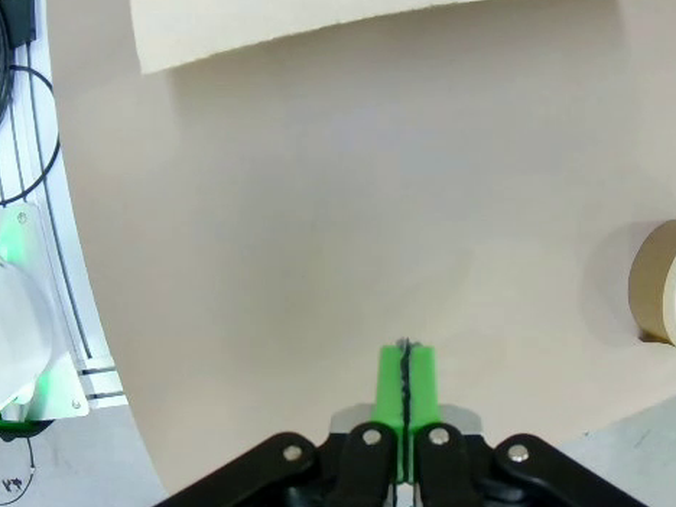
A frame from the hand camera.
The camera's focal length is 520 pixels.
| the spot at pixel column 22, row 454 z distance from camera | 1.342 m. |
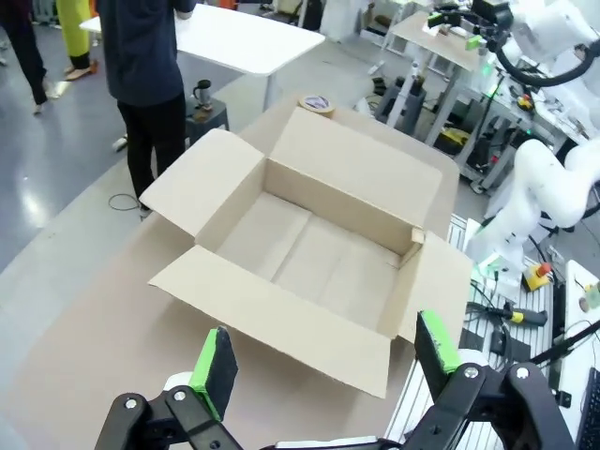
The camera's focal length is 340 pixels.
| the grey floor located at column 37, row 202 z distance from camera | 1.619 m. |
